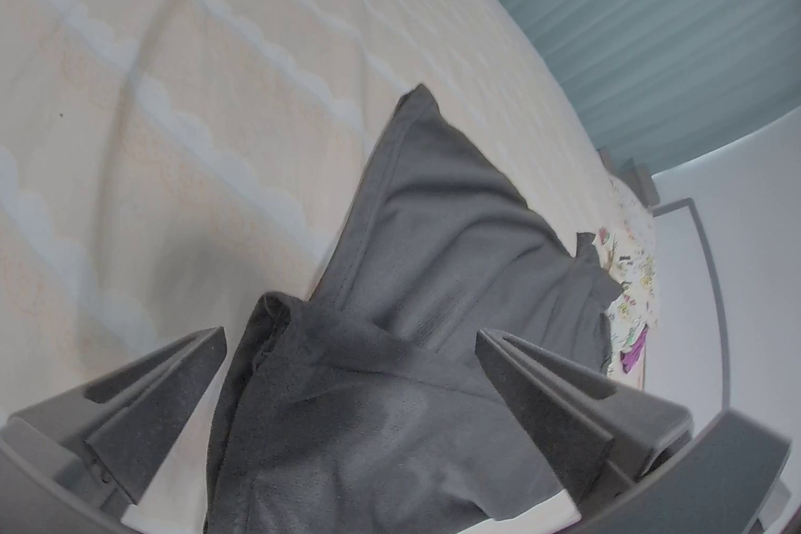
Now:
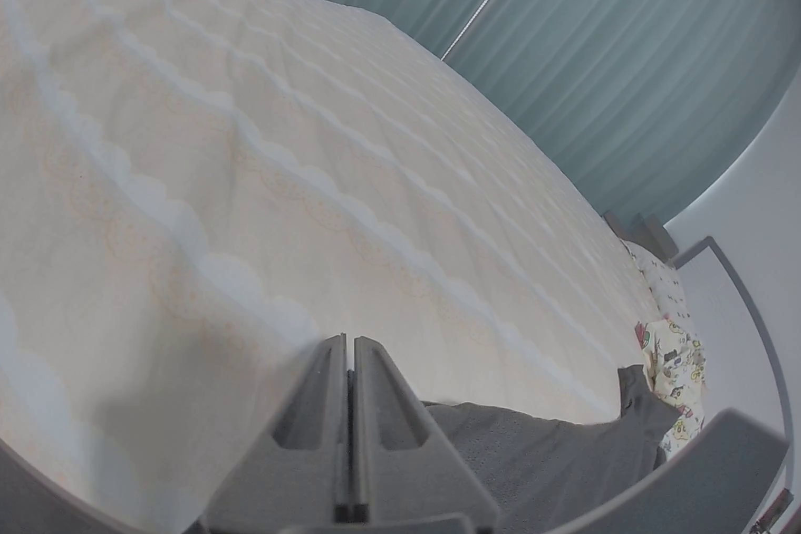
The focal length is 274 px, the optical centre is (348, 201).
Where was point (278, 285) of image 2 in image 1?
[397, 74]
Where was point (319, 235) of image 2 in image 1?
[409, 60]
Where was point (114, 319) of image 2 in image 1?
[339, 66]
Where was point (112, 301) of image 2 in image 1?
[336, 59]
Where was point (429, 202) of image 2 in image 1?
[459, 66]
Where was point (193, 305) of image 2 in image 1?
[367, 70]
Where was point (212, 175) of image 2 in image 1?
[357, 20]
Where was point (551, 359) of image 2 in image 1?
[526, 180]
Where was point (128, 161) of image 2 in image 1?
[316, 3]
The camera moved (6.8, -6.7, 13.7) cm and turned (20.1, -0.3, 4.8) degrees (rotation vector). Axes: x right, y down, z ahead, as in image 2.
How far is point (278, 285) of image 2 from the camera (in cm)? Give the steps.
In image 1: (397, 74)
Lens distortion: too large to triangulate
Estimated depth ≈ 11.2 cm
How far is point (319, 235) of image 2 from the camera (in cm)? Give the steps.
In image 1: (409, 60)
Lens distortion: too large to triangulate
Estimated depth ≈ 14.1 cm
